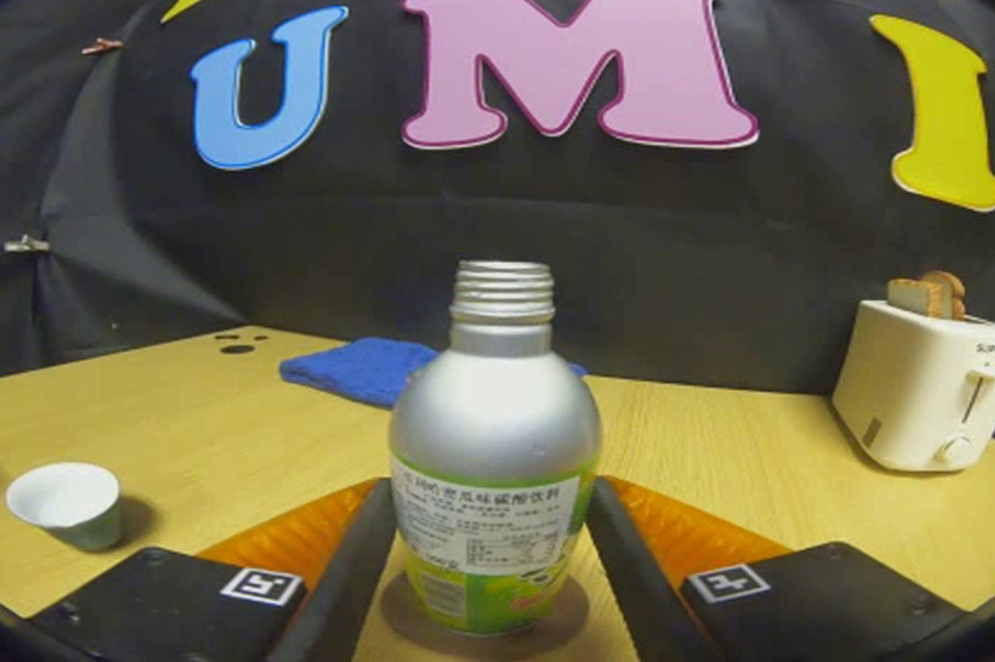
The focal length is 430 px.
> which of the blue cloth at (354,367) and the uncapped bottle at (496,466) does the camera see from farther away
Probably the blue cloth.
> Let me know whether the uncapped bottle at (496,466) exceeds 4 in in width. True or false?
false
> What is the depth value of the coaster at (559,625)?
I'd say 14.8 cm.
